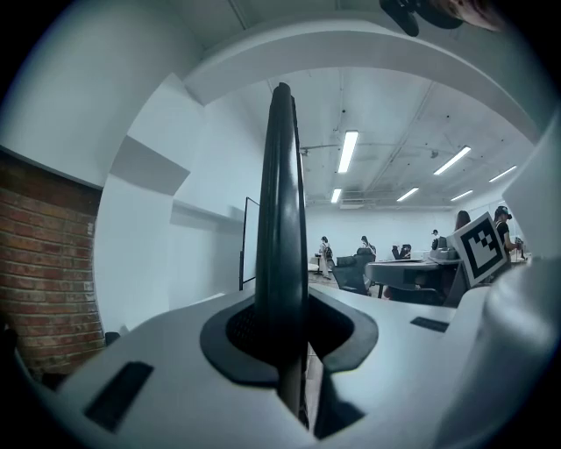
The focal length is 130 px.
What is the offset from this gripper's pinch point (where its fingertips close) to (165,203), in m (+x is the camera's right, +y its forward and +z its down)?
(-0.699, 0.516, -0.159)

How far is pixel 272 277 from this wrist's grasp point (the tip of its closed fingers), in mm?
53

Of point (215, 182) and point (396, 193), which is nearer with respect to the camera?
point (215, 182)

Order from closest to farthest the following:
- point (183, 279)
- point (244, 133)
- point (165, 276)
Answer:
1. point (165, 276)
2. point (183, 279)
3. point (244, 133)

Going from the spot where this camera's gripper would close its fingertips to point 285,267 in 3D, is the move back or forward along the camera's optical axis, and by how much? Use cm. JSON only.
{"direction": "back", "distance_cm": 4.3}

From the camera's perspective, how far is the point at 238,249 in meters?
1.681

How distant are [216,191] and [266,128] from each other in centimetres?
157.8

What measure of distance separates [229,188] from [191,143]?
670 millimetres

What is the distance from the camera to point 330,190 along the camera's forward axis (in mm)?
4749

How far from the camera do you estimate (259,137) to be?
6.498 ft

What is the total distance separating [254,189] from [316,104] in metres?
1.626

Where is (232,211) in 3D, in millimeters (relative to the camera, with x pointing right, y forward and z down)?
(-528, 1351, -107)

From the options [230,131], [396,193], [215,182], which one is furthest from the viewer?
[396,193]

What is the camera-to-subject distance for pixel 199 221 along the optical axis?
1090 mm

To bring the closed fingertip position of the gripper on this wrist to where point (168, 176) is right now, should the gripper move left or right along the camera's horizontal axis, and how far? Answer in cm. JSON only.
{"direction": "left", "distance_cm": 63.1}

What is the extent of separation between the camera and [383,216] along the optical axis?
4728 mm

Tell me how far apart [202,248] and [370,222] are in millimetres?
5696

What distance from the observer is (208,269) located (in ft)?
3.798

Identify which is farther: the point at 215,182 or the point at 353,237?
the point at 353,237

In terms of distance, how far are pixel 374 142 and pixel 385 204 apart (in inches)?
130.49

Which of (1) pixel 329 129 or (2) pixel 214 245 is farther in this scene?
(1) pixel 329 129

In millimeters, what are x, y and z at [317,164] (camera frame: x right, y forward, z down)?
(938, 3304, -1533)

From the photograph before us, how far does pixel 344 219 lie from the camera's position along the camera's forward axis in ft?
16.522

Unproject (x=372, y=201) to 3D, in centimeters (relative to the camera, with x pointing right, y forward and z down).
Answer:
(359.7, 470.1, -82.8)

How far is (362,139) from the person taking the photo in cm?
226.1

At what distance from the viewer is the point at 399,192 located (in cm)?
415.6

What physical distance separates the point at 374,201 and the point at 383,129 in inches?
135.67
